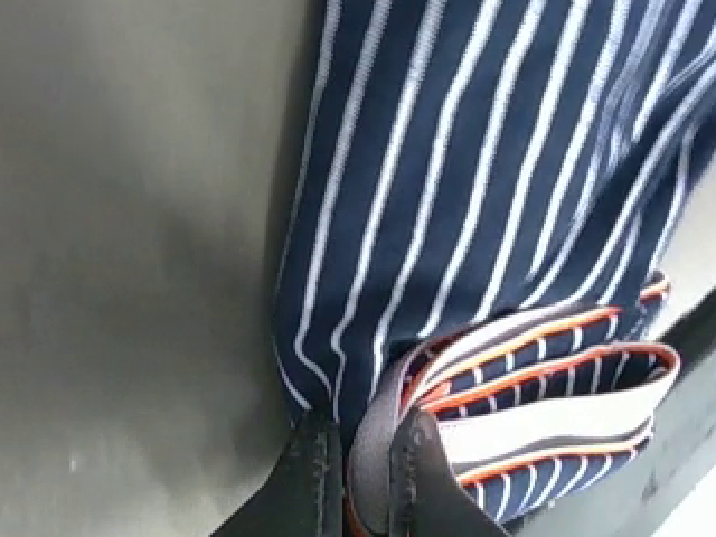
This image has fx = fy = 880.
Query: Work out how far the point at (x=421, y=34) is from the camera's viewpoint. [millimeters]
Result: The depth is 114 mm.
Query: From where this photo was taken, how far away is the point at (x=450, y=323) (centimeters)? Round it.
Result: Its depth is about 14 cm.
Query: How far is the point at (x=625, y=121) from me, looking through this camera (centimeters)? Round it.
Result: That's 15 cm.
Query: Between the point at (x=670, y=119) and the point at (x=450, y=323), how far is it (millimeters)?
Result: The distance is about 53 mm.
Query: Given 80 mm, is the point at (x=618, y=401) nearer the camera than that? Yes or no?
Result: No.
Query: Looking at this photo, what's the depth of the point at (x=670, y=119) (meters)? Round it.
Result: Approximately 0.15 m.
